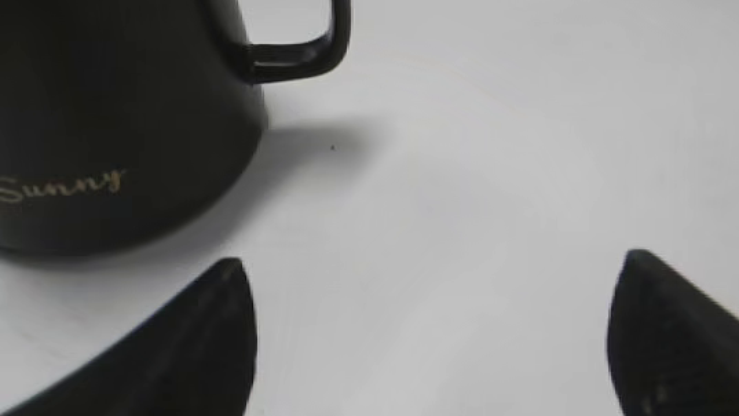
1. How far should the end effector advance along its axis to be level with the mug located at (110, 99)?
Around 0.045 m forward.
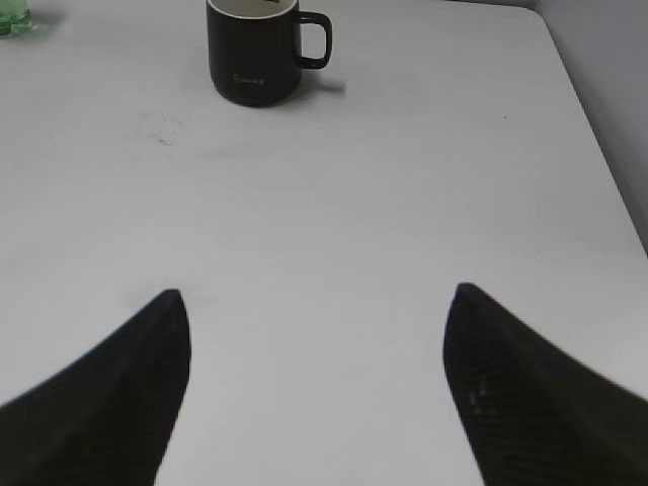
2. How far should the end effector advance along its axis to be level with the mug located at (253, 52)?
Around 0.357 m forward.
